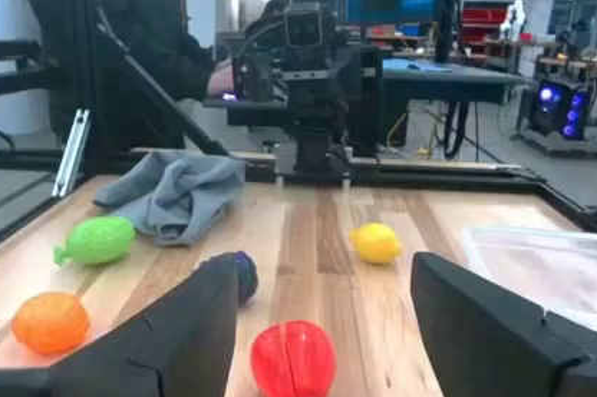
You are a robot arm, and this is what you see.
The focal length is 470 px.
Exceeds 2 inches in width: the green fruit at pixel <99, 240>?
A) No B) Yes
Answer:
B
Find the distance between the yellow lemon at pixel <373, 238> and the green fruit at pixel <99, 240>.
A) 7 inches B) 11 inches
Answer:
B
What distance is the green fruit at pixel <99, 240> from the camera at?
A) 19 inches B) 27 inches
Answer:
A
